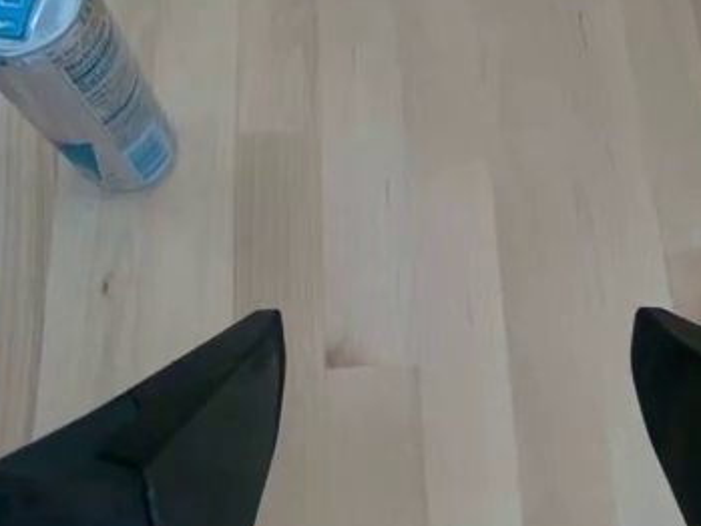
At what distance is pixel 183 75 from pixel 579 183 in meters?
0.23

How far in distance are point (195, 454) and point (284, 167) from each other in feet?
0.98

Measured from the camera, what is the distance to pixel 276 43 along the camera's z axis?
380 millimetres

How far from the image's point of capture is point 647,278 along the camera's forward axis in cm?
34.6

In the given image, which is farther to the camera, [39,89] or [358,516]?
[358,516]

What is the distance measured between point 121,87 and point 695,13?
0.34 meters

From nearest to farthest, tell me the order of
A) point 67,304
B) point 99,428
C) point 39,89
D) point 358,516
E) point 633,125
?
point 99,428 → point 39,89 → point 358,516 → point 67,304 → point 633,125

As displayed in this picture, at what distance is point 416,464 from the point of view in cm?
32.2

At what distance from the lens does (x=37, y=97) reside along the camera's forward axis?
0.834 feet

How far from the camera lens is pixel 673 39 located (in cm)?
38.3

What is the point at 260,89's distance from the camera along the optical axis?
0.37 meters

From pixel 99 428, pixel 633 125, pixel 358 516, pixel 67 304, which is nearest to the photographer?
pixel 99 428

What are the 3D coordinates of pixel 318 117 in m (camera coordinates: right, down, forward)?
(-0.018, -0.082, 0.368)

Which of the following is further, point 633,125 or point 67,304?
point 633,125

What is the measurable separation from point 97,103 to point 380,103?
0.16 meters

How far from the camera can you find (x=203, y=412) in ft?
0.24

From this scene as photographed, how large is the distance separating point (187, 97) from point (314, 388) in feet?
0.58

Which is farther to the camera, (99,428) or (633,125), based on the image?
(633,125)

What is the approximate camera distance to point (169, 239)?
1.149 feet

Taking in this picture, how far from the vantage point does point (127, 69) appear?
0.28 m

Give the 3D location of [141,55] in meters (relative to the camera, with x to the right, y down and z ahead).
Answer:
(-0.119, -0.119, 0.377)

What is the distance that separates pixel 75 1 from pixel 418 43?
20.4 cm

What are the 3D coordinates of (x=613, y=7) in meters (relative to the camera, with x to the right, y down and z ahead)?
(0.163, -0.159, 0.389)
